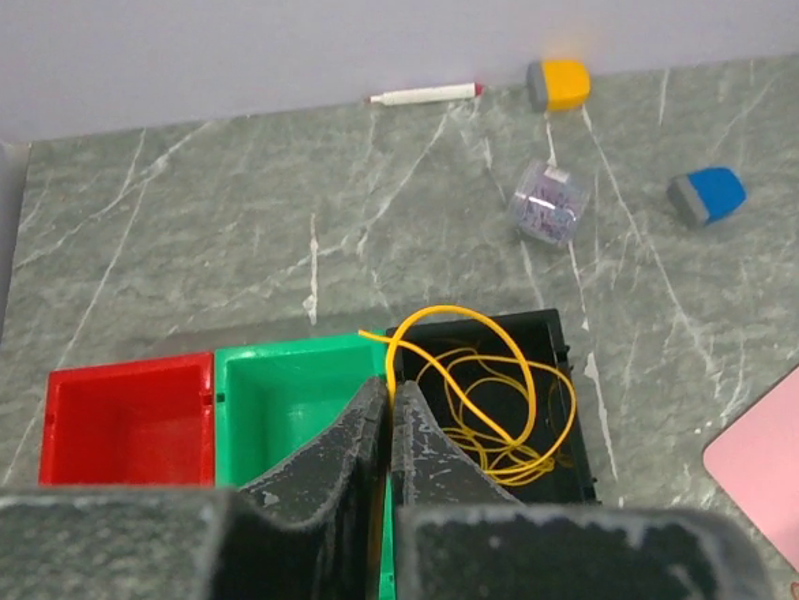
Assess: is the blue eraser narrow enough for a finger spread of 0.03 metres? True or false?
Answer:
false
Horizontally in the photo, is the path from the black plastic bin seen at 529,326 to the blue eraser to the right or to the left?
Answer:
right
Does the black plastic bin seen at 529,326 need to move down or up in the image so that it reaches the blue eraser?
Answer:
up
